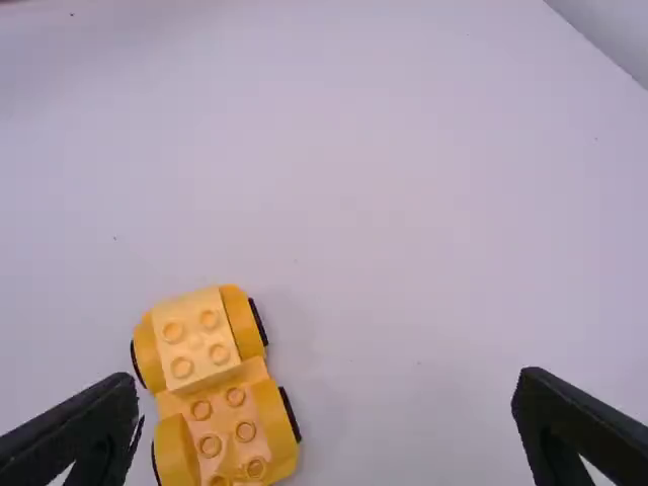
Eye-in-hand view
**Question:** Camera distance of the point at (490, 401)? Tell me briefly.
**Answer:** The point at (490, 401) has a depth from the camera of 21 centimeters.

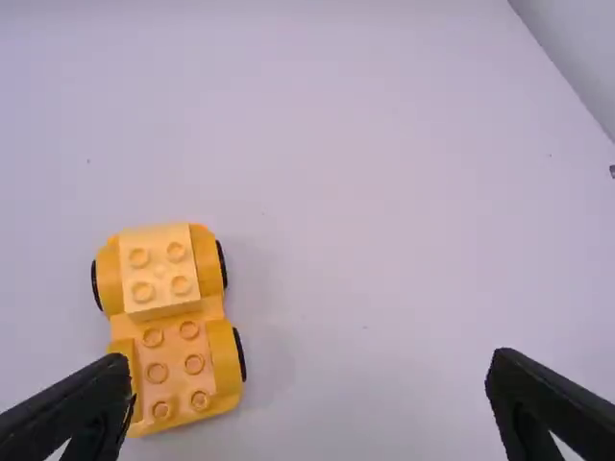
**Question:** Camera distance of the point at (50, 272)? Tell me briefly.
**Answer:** The point at (50, 272) has a depth from the camera of 19 centimeters.

